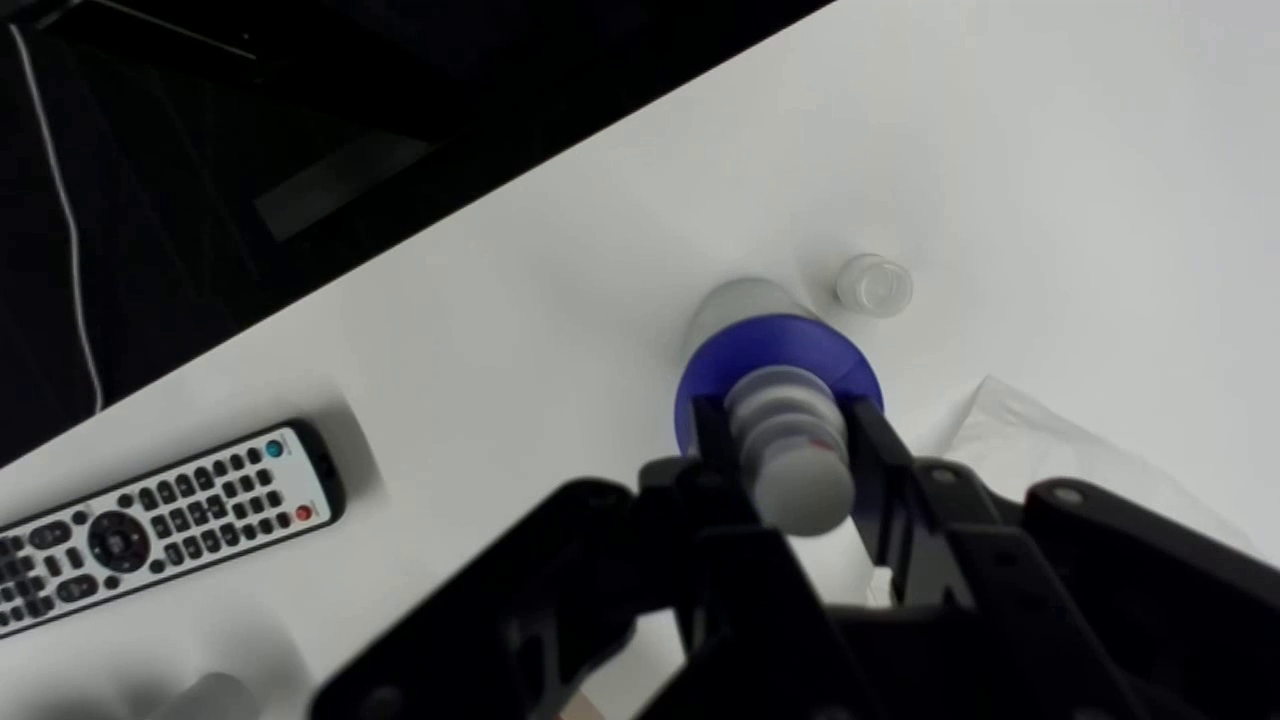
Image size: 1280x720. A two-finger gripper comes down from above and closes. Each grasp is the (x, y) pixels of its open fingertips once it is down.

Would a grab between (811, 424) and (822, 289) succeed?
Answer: No

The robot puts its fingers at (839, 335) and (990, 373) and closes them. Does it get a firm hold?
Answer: No

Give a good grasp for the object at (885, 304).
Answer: [[812, 281], [931, 288]]

